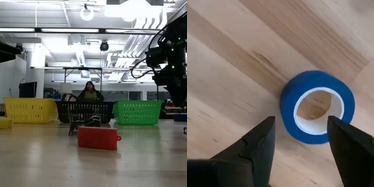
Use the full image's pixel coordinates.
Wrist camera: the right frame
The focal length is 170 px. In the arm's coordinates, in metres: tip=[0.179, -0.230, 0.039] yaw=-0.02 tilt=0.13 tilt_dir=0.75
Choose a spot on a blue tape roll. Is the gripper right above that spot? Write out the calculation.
Blue tape roll: at (317, 106)
Spot straight below the gripper: (297, 108)
Gap right in the picture ≈ 0.024 m
Gap up in the picture ≈ -0.008 m
Picture right, in the arm's axes = (cos(yaw), sin(yaw)) = (cos(-0.02), sin(-0.02)) = (1.000, -0.020)
Picture up, in the arm's axes = (-sin(yaw), cos(yaw)) = (0.020, 1.000)
Move = gap right × picture right + gap up × picture up = 0.024 × (1.000, -0.020) + (-0.008) × (0.020, 1.000) = (0.024, -0.008) m
Goal = tip + move = (0.179, -0.230) + (0.024, -0.008) = (0.203, -0.238) m
Distance to move = √(0.024² + (-0.008)²) = 0.025 m
Lined up (within 0.02 m)? 0.025 ≥ 0.02, so no
